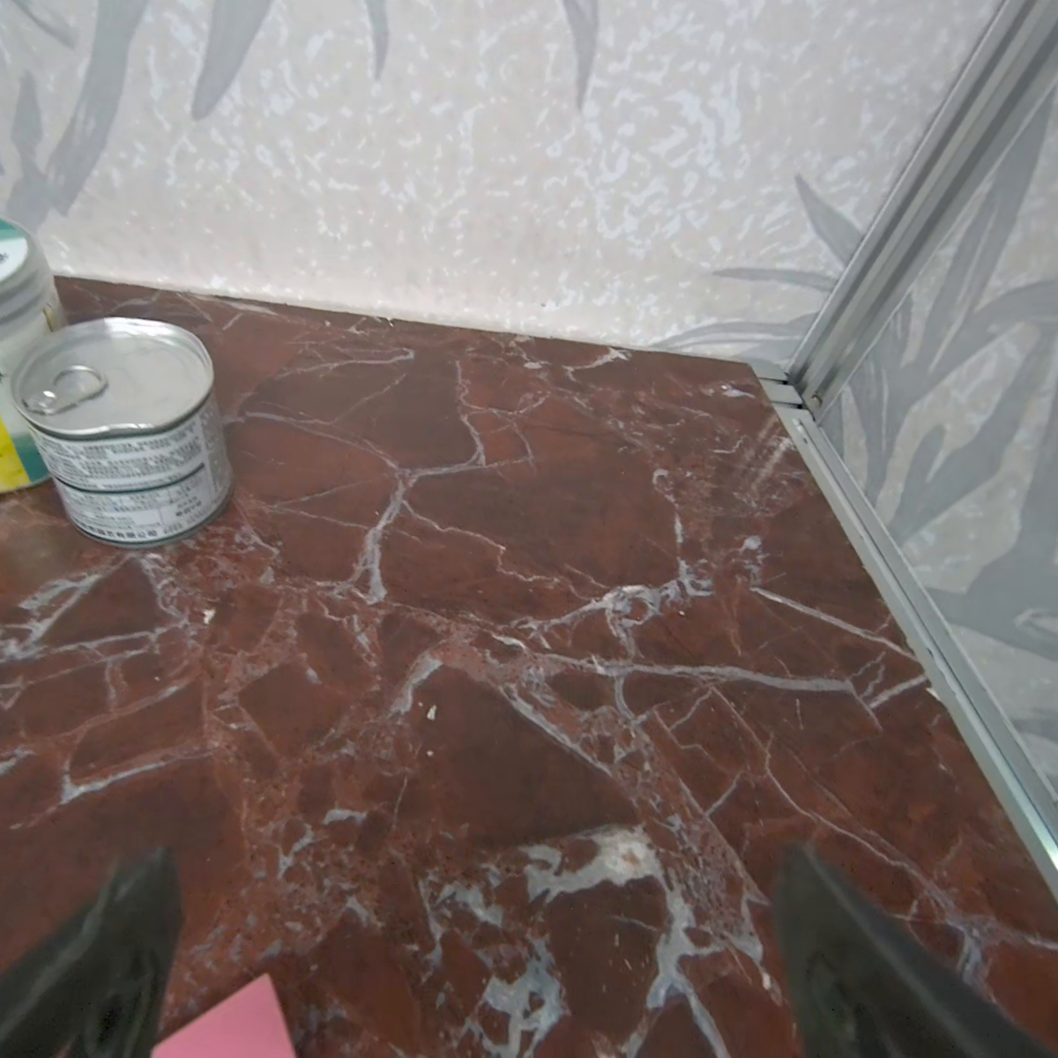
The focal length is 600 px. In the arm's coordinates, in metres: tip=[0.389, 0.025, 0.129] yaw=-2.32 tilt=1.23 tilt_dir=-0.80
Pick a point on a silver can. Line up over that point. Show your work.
Silver can: pixel (113, 391)
Going straight down, the gripper lands at: (421, 1002)
Error right in the picture ≈ -0.142 m
Error up in the picture ≈ 0.175 m
Picture right, in the arm's axes = (cos(yaw), sin(yaw)) = (cos(-2.32), sin(-2.32)) = (-0.681, -0.732)
Picture up, in the arm's axes = (-sin(yaw), cos(yaw)) = (0.732, -0.681)
Move = error right × picture right + error up × picture up = -0.142 × (-0.681, -0.732) + 0.175 × (0.732, -0.681) = (0.225, -0.015) m
Goal = tip + move = (0.389, 0.025) + (0.225, -0.015) = (0.614, 0.010) m
Distance to move = √(0.225² + (-0.015)²) = 0.225 m
Lined up before the move (within 0.02 m)? 0.225 ≥ 0.02, so no
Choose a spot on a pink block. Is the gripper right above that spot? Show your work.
Pink block: pixel (242, 1026)
Going straight down, the gripper lands at: (421, 1002)
Error right in the picture ≈ -0.050 m
Error up in the picture ≈ -0.008 m
Picture right, in the arm's axes = (cos(yaw), sin(yaw)) = (cos(-2.32), sin(-2.32)) = (-0.681, -0.732)
Picture up, in the arm's axes = (-sin(yaw), cos(yaw)) = (0.732, -0.681)
Move = error right × picture right + error up × picture up = -0.050 × (-0.681, -0.732) + (-0.008) × (0.732, -0.681) = (0.028, 0.042) m
Goal = tip + move = (0.389, 0.025) + (0.028, 0.042) = (0.417, 0.067) m
Distance to move = √(0.028² + 0.042²) = 0.050 m
Lined up (within 0.02 m)? 0.050 ≥ 0.02, so no
